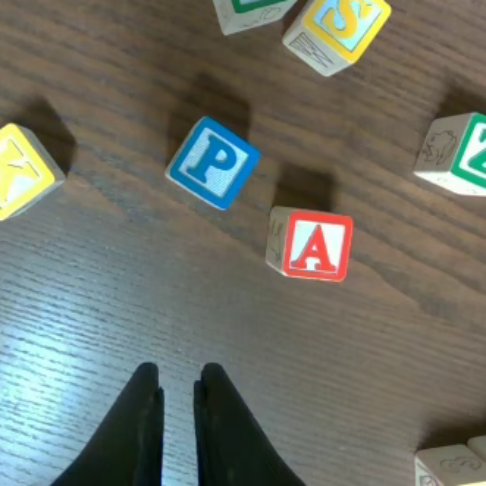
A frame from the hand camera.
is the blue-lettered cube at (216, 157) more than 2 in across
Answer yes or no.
no
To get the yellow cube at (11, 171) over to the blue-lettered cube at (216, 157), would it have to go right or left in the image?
right
